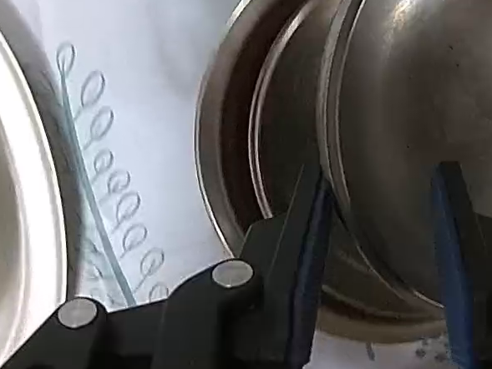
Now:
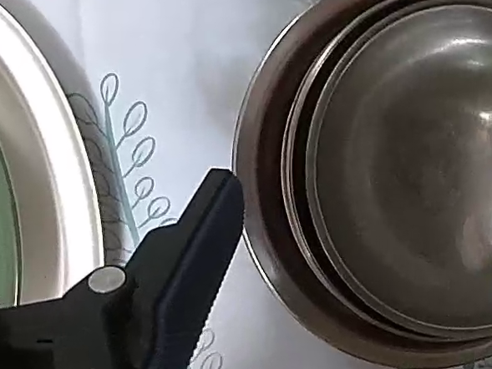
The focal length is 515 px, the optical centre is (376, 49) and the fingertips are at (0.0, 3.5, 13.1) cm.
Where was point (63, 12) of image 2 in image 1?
out of view
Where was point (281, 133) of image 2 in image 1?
[249, 100]
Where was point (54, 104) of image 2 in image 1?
[10, 78]
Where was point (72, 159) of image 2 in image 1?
[29, 135]
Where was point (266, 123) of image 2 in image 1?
[230, 91]
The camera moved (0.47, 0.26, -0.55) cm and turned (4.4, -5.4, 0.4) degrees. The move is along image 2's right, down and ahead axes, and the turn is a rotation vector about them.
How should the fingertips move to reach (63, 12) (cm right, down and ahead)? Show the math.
Match in image 1: out of view, so can't triangulate
Depth: about 20.2 cm
Right of the camera: about -14.1 cm
Down from the camera: about -1.7 cm
Offset = (right, down, depth) - fingertips = (-14.1, -1.7, 20.2) - (0.0, 3.5, 13.1) = (-14.1, -5.2, 7.1) cm
If I closed now, would that point be between the fingertips? no
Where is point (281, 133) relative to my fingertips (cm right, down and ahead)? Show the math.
Match in image 1: (249, 100)
Lens distortion: too large to triangulate
Depth: about 15.5 cm
Right of the camera = (x - centre x) * depth / focal length = (281 - 376) * 15.5 / 515 = -2.9 cm
Down from the camera = (y - centre y) * depth / focal length = (133 - 49) * 15.5 / 515 = 2.5 cm
Offset = (right, down, depth) - fingertips = (-2.9, 2.5, 15.5) - (0.0, 3.5, 13.1) = (-2.9, -1.0, 2.4) cm
If I closed now, would that point be between the fingertips? no
